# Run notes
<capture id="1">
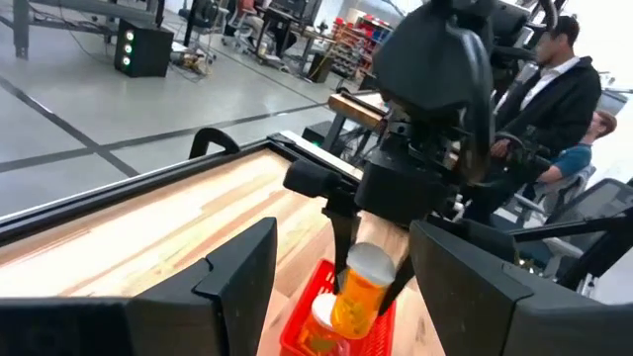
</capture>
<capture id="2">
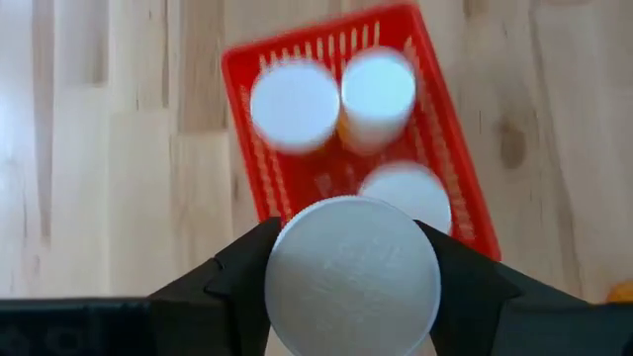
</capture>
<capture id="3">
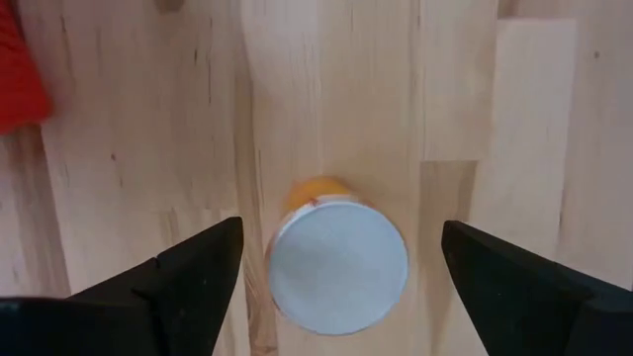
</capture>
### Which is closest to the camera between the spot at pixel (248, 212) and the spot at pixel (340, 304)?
The spot at pixel (340, 304)

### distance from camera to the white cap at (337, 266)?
102 mm

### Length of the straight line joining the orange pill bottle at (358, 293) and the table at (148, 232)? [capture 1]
315 mm

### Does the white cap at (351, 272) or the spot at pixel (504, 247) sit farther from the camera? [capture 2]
The spot at pixel (504, 247)

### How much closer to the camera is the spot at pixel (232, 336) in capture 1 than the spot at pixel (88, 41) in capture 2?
178 mm

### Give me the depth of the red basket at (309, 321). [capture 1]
333 mm

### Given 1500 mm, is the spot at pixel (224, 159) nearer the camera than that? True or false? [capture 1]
True

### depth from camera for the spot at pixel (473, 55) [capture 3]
162 mm

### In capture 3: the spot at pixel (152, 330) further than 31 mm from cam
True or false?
True

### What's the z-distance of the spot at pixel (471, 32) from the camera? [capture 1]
178 mm

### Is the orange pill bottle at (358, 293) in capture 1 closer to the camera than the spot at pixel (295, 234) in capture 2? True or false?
False

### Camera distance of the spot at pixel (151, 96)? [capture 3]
152 mm

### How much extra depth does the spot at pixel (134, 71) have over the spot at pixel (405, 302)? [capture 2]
164 mm

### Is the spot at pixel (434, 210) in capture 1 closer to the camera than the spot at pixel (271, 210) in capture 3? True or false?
False

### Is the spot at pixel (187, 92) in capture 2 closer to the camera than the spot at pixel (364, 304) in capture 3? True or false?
False

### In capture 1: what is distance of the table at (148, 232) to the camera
432 mm

